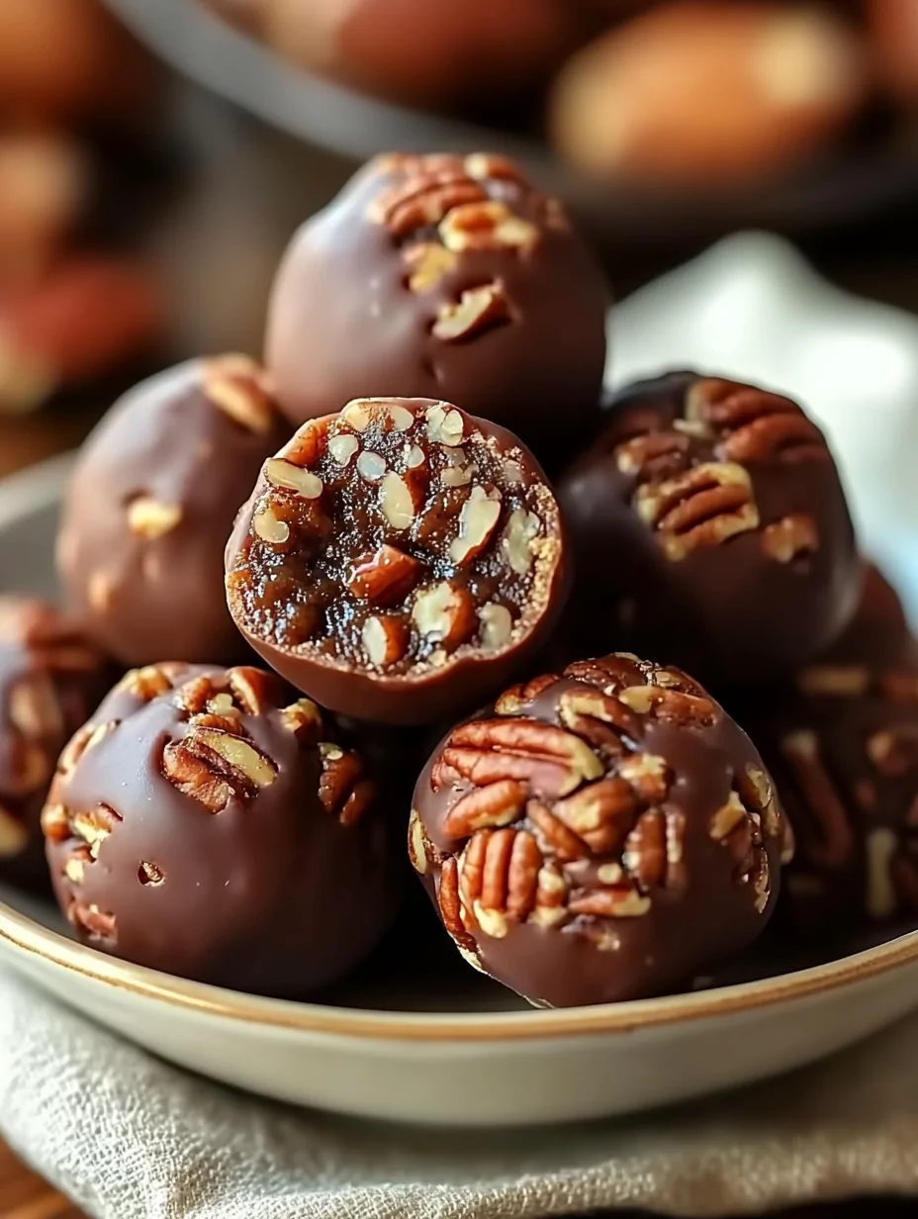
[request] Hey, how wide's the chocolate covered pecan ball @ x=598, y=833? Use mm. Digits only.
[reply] 32
